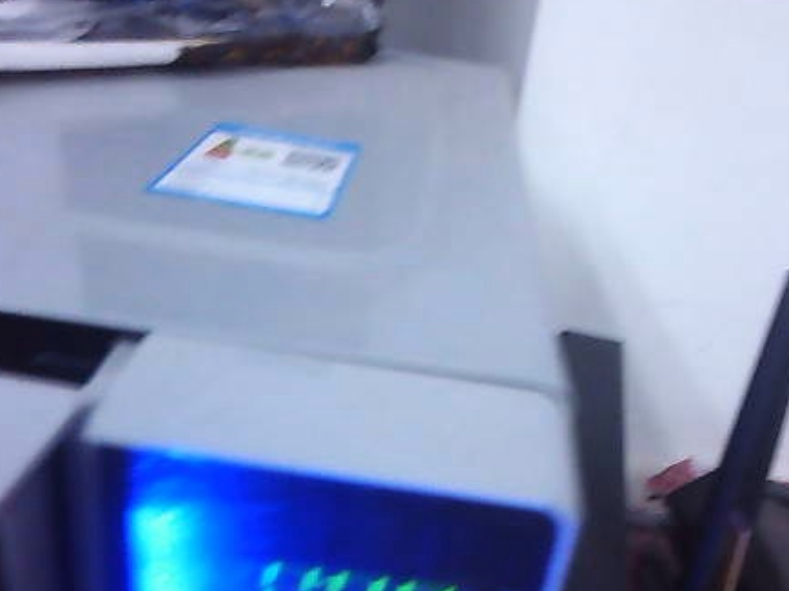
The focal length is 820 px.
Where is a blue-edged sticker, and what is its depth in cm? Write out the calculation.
Pixel: (247, 165)
Edge pixels: (183, 155), (346, 182)
Apparent span = sqrt((346 - 183)^2 + (182 - 155)^2) = 165 px
Physical span: about 4.8 cm
Depth = focal length * physical span / apparent span = 820 * 4.8 / 165 = 23.9 cm
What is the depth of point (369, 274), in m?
0.193
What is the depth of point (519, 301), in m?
0.193
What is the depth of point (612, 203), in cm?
51.3
